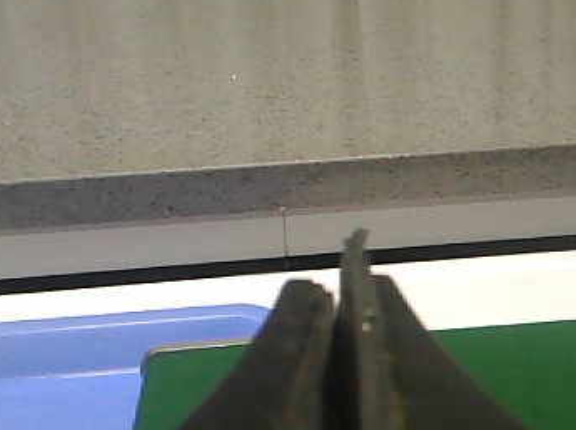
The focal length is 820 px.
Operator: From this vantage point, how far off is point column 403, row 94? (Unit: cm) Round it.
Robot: 72
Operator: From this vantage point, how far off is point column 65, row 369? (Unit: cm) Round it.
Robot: 55
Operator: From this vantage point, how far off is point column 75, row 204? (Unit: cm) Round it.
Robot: 61
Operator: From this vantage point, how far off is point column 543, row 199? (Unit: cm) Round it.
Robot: 63
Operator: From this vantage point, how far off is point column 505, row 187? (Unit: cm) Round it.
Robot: 62
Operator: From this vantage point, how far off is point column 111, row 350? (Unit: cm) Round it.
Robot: 55
